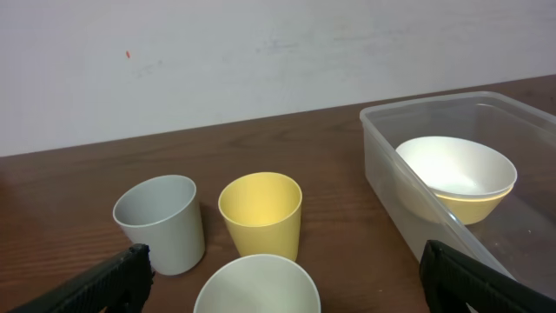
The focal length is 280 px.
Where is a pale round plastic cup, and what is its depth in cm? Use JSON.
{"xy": [157, 229], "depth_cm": 24.5}
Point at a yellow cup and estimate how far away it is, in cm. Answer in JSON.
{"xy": [259, 201], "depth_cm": 30.0}
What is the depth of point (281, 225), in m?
0.238
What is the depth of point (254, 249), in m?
0.249
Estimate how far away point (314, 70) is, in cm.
55.7
